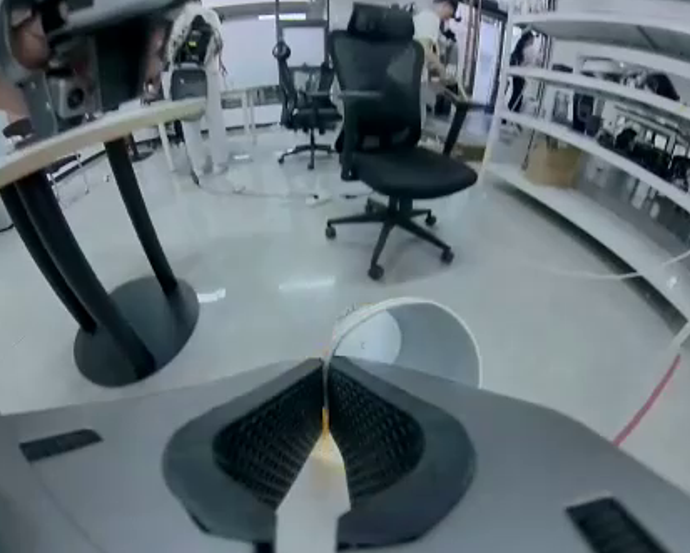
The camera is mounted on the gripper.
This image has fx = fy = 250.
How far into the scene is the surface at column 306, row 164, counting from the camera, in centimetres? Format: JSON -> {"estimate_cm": 235.0}
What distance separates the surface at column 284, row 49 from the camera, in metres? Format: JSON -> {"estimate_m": 1.694}
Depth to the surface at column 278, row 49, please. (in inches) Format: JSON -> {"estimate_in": 66.5}
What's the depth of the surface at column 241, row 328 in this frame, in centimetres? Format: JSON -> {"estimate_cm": 91.0}
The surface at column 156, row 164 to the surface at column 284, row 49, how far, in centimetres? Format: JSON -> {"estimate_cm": 207.2}
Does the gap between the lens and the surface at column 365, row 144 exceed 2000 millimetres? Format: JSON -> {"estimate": false}
